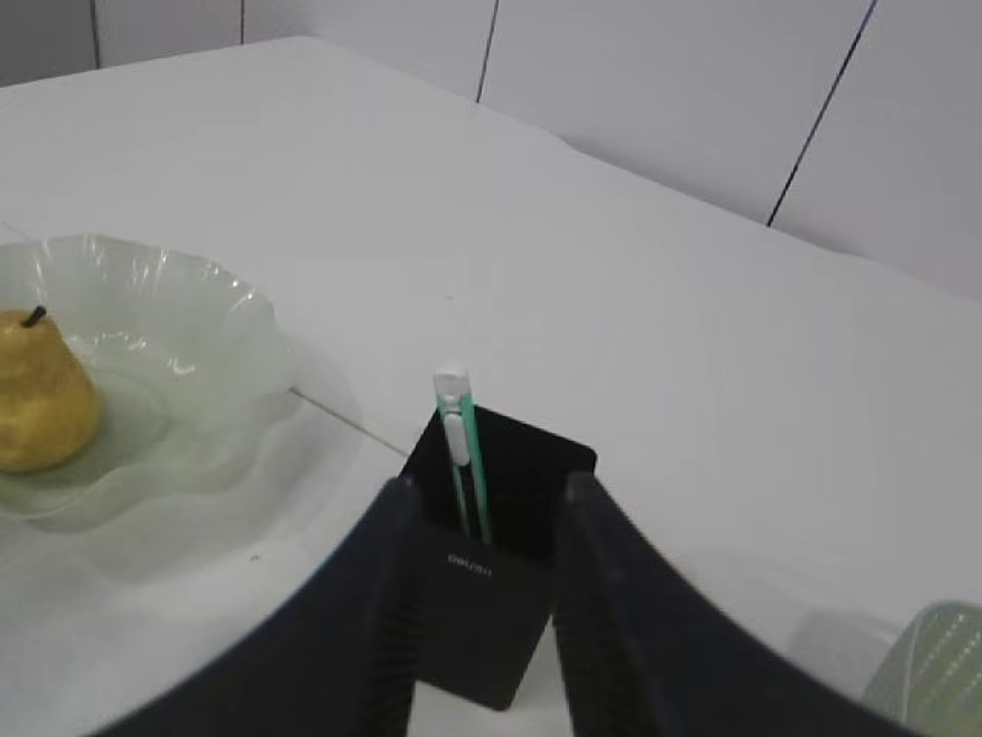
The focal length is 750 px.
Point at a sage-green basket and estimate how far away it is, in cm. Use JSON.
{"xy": [938, 659], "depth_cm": 33.2}
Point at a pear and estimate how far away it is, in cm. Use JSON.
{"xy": [37, 390], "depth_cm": 35.6}
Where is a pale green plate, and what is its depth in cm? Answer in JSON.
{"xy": [201, 332], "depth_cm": 46.4}
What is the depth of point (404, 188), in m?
0.752
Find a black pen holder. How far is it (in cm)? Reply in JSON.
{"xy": [476, 613], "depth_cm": 30.2}
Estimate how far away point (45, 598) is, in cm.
33.3
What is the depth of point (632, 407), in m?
0.534
